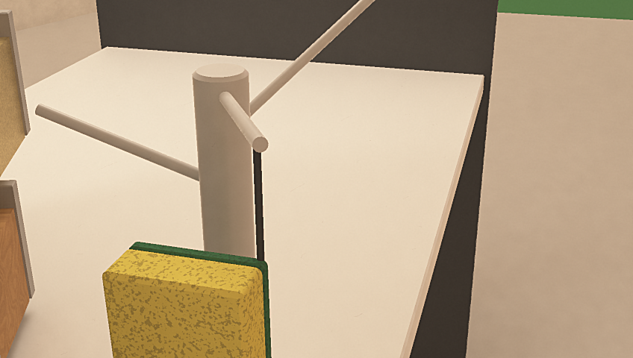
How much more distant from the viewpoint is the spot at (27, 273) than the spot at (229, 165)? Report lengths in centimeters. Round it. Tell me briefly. Roughly 24 cm.
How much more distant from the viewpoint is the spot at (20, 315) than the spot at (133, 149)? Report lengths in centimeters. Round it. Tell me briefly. Roughly 20 cm.
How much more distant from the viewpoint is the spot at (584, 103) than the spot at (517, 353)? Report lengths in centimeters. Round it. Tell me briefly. Roughly 142 cm.
